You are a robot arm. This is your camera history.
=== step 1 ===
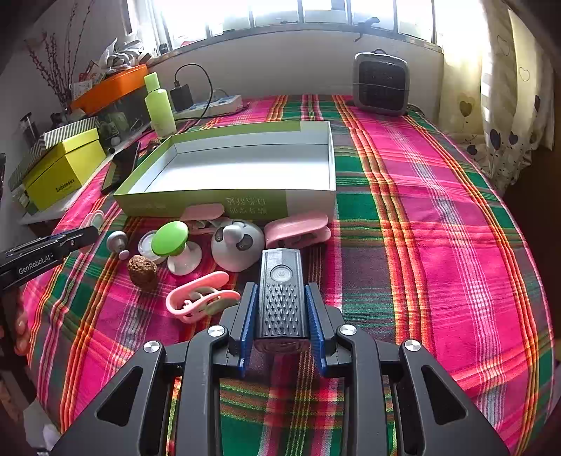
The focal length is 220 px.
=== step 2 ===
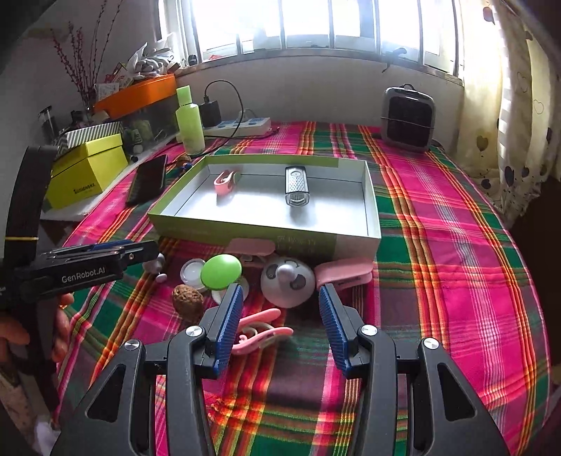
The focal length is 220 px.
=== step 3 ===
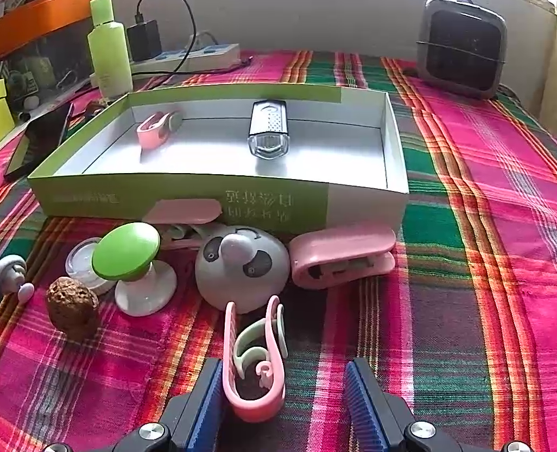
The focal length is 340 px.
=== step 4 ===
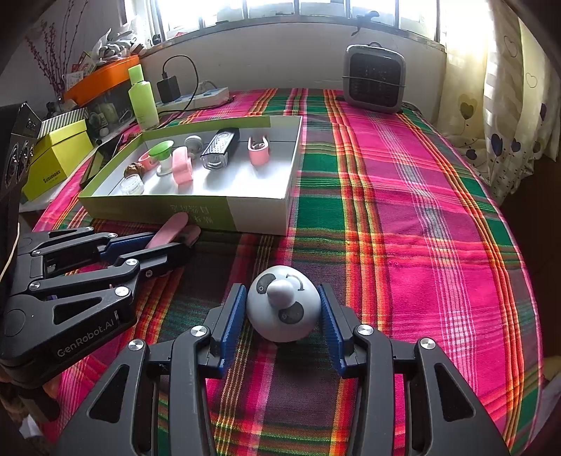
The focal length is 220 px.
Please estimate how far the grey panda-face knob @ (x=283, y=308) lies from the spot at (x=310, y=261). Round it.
5 cm
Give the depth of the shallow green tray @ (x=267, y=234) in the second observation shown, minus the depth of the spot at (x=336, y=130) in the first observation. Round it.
-12 cm
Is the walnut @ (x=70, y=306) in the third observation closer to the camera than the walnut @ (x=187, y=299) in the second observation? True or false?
true
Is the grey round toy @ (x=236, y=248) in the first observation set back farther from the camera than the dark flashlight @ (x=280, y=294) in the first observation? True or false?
true
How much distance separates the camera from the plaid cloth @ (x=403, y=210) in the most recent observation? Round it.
17 cm
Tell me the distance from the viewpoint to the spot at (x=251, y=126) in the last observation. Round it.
24 cm
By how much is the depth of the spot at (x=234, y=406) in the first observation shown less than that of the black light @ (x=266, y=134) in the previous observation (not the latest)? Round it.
12 cm
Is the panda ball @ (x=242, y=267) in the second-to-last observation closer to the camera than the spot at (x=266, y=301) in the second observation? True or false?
true
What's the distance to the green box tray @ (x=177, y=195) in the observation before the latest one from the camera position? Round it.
17 cm
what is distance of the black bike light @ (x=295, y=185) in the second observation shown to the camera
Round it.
24 cm
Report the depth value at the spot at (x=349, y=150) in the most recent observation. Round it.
23 cm
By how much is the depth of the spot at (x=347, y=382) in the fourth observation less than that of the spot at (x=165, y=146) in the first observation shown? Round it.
18 cm
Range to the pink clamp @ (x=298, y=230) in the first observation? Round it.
15 cm
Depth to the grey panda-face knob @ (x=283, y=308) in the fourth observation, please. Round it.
10 cm
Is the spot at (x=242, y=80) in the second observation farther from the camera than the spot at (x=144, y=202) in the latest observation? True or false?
true
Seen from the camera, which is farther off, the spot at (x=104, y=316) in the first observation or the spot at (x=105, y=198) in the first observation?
the spot at (x=105, y=198) in the first observation
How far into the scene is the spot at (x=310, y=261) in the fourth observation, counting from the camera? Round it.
14 cm
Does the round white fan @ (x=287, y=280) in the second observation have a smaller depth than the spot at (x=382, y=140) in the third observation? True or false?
true
